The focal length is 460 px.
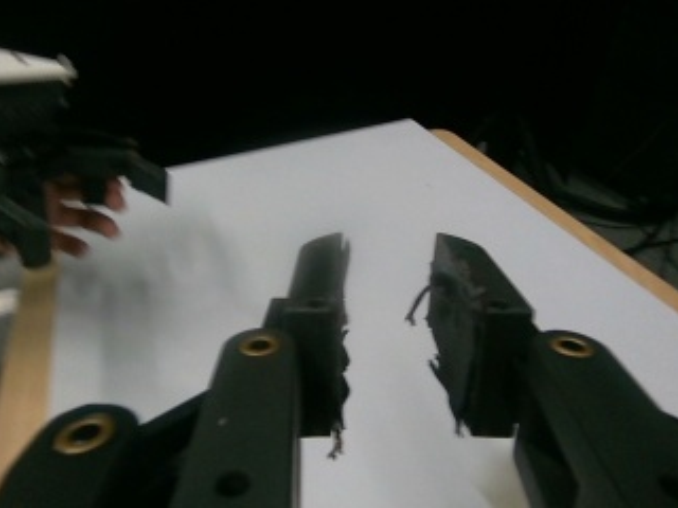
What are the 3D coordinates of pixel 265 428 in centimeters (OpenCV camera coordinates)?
(-0.9, 2.1, 5.5)

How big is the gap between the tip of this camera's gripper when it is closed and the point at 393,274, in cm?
33.8

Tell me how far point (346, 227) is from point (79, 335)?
0.276 m

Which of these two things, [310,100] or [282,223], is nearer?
[282,223]

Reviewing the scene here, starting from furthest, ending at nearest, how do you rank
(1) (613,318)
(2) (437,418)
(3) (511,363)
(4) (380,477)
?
(1) (613,318) > (2) (437,418) > (4) (380,477) > (3) (511,363)

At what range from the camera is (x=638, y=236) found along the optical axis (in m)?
1.445

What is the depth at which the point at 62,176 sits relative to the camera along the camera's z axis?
352mm

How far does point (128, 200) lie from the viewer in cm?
56.9

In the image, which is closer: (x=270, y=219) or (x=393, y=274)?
(x=393, y=274)

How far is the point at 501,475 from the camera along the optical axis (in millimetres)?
295

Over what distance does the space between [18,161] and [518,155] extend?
1568 millimetres

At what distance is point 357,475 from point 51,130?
0.332m

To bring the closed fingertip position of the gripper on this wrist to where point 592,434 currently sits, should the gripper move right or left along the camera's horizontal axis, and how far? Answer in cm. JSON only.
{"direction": "right", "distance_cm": 1.9}

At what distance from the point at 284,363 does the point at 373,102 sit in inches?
53.11

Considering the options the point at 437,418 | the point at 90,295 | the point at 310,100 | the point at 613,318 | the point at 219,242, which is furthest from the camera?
the point at 310,100

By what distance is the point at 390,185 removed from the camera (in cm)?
57.2

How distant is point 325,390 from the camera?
79 millimetres

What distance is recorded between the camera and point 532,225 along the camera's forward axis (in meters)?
0.498

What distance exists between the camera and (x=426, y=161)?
61.2 cm

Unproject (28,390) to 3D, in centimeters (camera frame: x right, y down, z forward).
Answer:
(-24.5, 10.8, 36.3)

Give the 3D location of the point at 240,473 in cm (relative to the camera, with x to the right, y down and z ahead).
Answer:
(-1.1, 2.3, 4.9)

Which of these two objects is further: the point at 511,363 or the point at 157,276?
the point at 157,276

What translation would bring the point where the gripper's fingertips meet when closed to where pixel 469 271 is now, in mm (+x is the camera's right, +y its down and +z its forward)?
(15, -3, -25)

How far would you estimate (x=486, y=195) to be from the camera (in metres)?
0.545

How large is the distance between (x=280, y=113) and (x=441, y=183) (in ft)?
2.454

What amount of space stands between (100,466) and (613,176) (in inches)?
66.75

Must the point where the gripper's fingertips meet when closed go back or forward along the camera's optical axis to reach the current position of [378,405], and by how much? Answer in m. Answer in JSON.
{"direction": "forward", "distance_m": 0.225}
